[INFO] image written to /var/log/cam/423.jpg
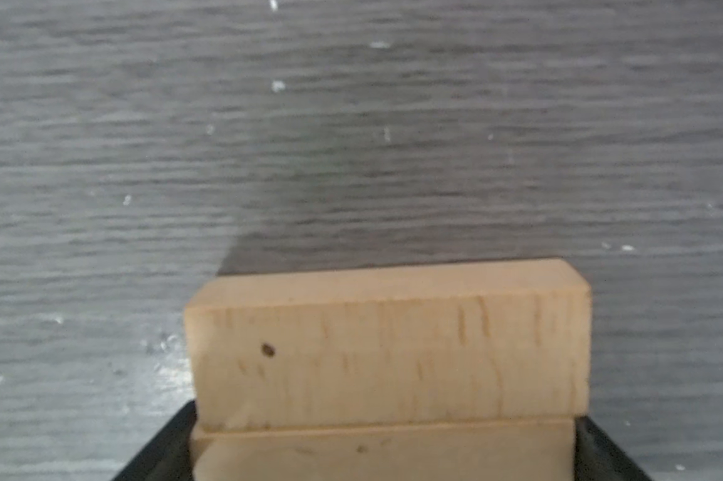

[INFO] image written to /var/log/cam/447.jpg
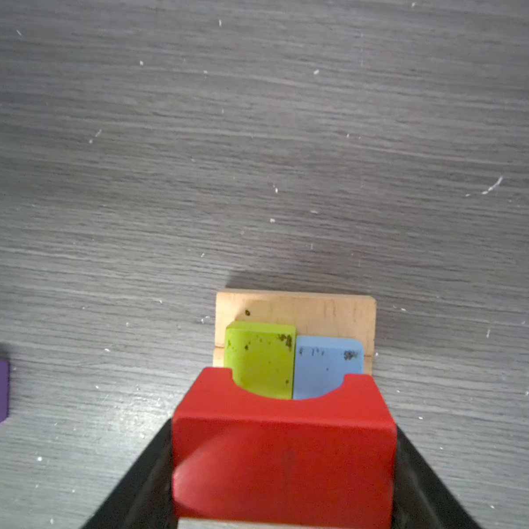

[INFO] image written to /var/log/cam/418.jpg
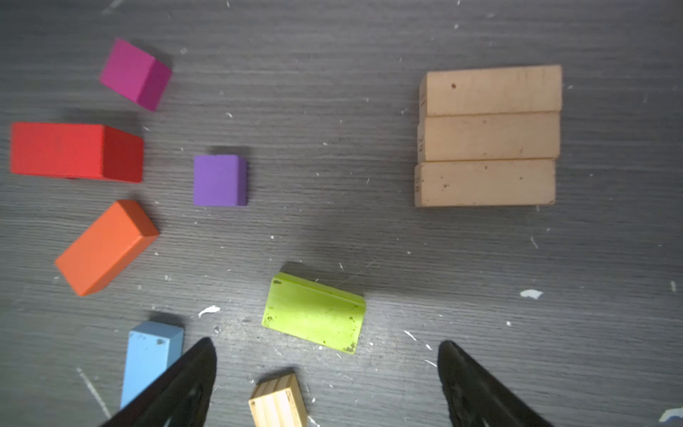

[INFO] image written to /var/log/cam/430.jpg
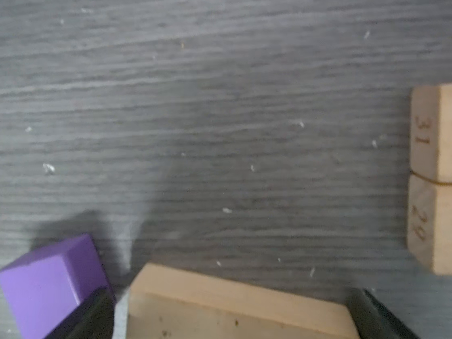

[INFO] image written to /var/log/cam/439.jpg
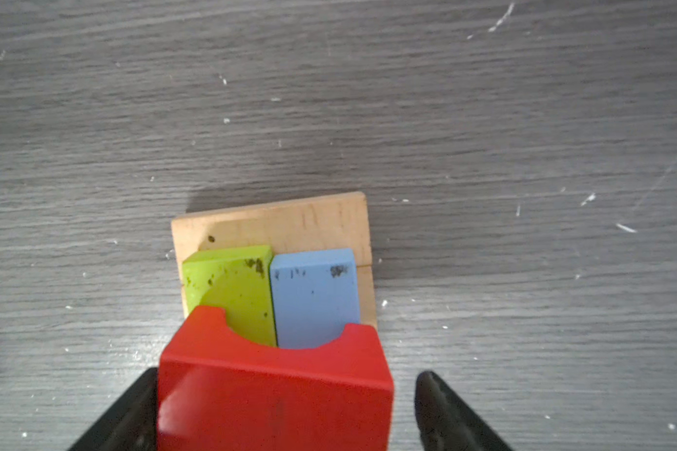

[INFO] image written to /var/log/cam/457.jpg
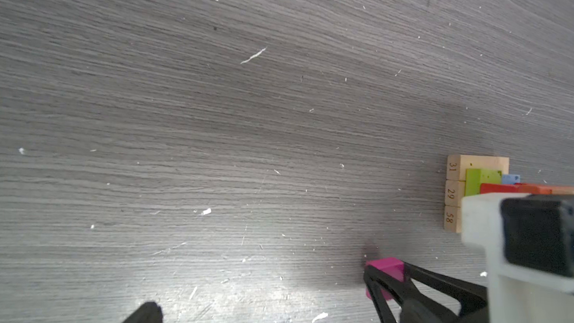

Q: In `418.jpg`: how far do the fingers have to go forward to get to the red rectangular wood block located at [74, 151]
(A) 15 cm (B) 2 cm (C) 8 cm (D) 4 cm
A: C
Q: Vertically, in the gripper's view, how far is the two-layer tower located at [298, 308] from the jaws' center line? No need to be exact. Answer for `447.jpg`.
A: up 1 cm
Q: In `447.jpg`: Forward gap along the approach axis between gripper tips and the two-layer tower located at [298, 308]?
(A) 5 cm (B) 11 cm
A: A
